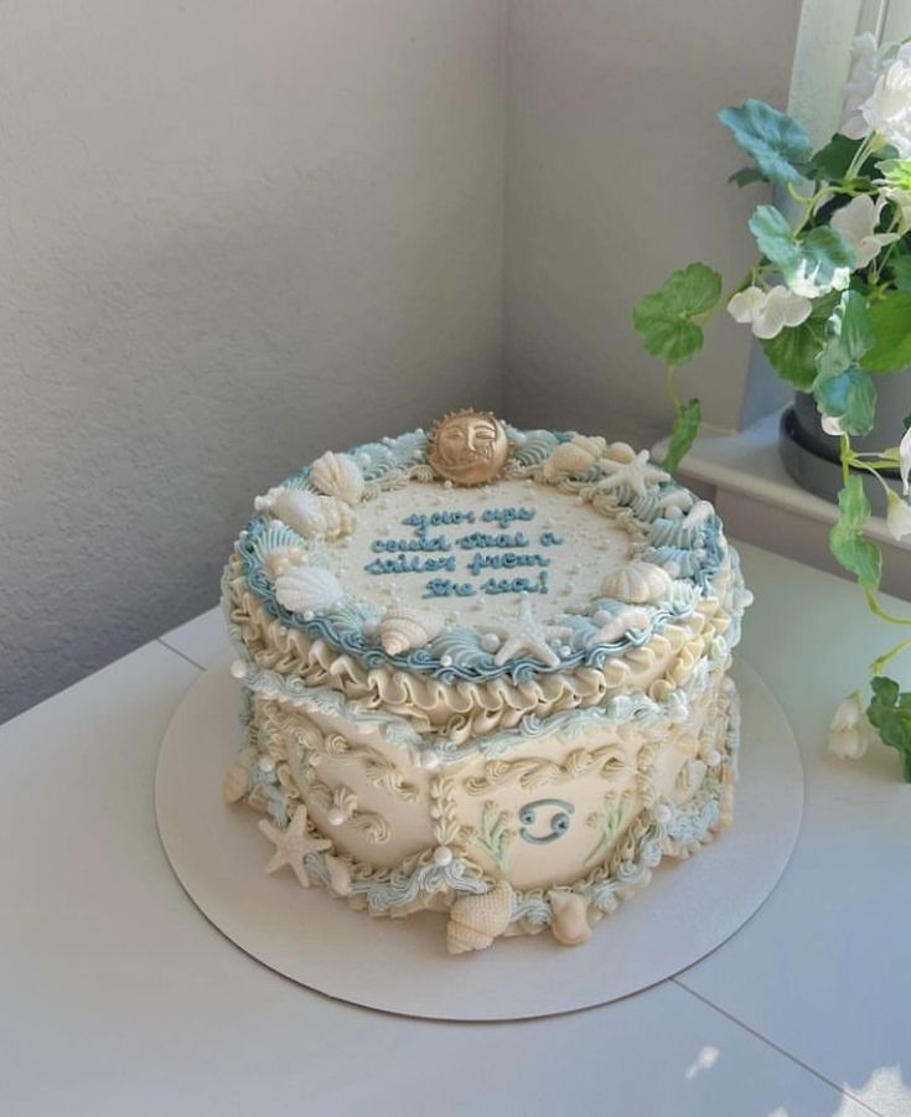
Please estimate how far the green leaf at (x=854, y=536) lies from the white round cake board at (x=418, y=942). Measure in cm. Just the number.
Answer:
23
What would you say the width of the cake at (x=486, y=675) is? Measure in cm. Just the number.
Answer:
20
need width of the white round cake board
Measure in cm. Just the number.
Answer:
23
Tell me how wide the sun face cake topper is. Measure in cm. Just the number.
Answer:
3
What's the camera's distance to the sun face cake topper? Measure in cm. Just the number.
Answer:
74
